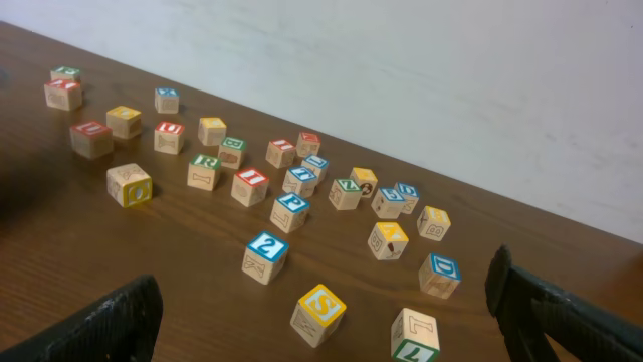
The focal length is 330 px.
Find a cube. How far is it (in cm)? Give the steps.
Position in the image: (266, 250)
Opposite edges: (254, 278), (274, 236)
Span in the image = √((274 - 254)² + (278 - 236)²) = 47 px
Real span ≈ 4.1 cm
Distance from the camera = focal length · real span / span in the image = 330 · 4.1 / 47 = 28.8 cm
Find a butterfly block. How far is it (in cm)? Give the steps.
Position in the image: (387, 239)
Opposite edges: (368, 241), (407, 241)
Span in the image = 407 - 368 = 39 px
Real span ≈ 4.4 cm
Distance from the camera = focal length · real span / span in the image = 330 · 4.4 / 39 = 37.2 cm
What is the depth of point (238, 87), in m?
0.61
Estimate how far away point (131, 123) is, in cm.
41.7
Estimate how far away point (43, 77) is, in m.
0.50
